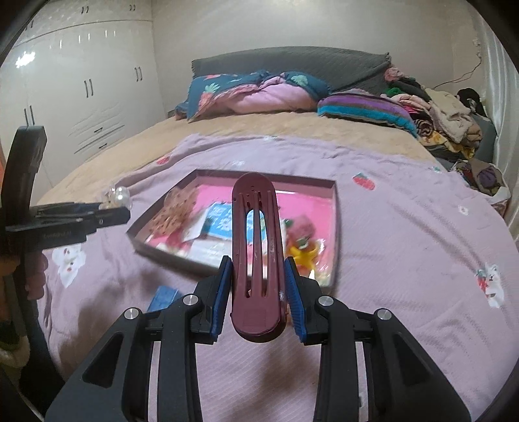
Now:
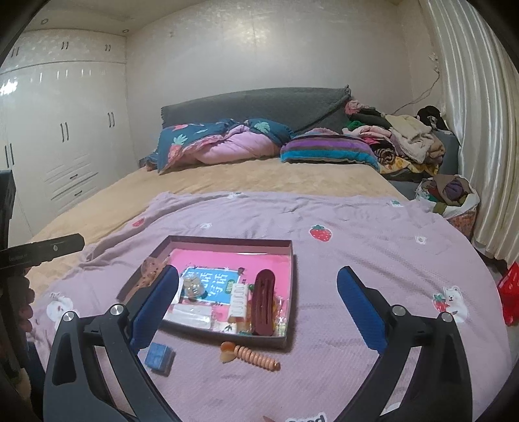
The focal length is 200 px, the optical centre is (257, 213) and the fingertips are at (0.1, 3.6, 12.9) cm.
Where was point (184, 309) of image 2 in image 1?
[205, 246]
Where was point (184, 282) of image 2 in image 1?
[208, 218]
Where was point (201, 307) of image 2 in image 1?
[227, 244]
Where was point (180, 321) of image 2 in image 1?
[200, 260]
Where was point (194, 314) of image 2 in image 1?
[217, 252]
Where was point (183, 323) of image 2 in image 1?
[202, 262]
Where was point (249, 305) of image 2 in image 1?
[286, 246]
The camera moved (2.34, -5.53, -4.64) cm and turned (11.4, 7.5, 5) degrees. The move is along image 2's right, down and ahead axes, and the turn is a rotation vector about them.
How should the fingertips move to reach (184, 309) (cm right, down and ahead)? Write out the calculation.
Same point in image 1: (205, 246)
Lens distortion: too large to triangulate
Depth by eye ≈ 28.3 cm
Right of the camera ≈ -12.0 cm
Down from the camera ≈ 15.7 cm
From the fingertips = (right, down, depth) − fingertips = (-12.0, 15.7, 28.3) − (0.1, 3.6, 12.9) = (-12.1, 12.1, 15.4) cm
Would the fingertips close on that exact spot? no
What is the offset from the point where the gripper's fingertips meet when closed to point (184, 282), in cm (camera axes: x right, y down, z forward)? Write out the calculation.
Same point in image 1: (208, 218)
Lens distortion: too large to triangulate
Depth by eye ≈ 33.5 cm
Right of the camera ≈ -13.5 cm
Down from the camera ≈ 12.8 cm
From the fingertips = (right, down, depth) − fingertips = (-13.5, 12.8, 33.5) − (0.1, 3.6, 12.9) = (-13.6, 9.2, 20.6) cm
Would the fingertips close on that exact spot? no
